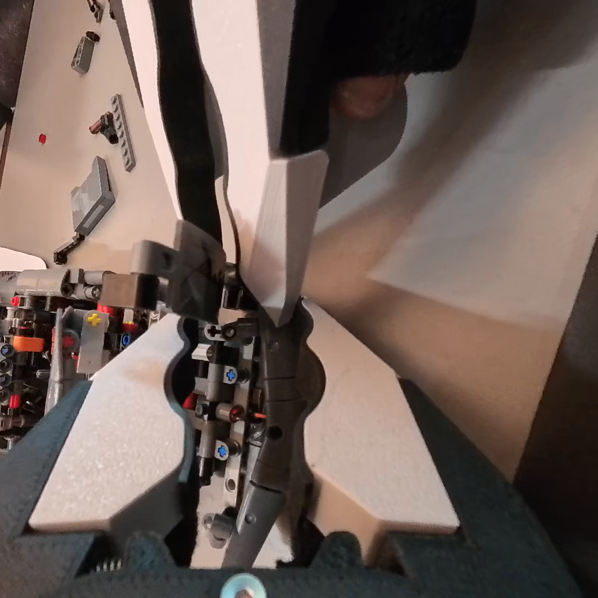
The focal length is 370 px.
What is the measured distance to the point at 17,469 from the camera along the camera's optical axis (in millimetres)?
60

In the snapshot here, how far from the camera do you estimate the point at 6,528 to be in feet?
0.165

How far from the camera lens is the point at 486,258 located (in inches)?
5.08

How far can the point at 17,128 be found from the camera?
0.374 meters

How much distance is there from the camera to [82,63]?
0.296m

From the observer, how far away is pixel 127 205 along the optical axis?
0.796 ft

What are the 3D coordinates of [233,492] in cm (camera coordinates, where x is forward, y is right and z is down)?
(13.4, -2.6, 7.6)

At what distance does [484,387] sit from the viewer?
0.121m

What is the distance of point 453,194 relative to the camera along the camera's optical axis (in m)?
0.138

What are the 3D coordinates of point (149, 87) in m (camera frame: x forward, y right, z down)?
(0.122, -0.049, -0.066)

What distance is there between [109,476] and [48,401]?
0.113 metres

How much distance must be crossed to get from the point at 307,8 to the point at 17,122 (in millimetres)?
450

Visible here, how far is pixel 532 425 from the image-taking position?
0.108 meters

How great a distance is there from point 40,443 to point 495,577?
0.083 meters

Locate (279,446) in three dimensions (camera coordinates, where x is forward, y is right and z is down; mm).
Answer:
(125, -8, 53)

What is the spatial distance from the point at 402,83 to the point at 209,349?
10.4 centimetres
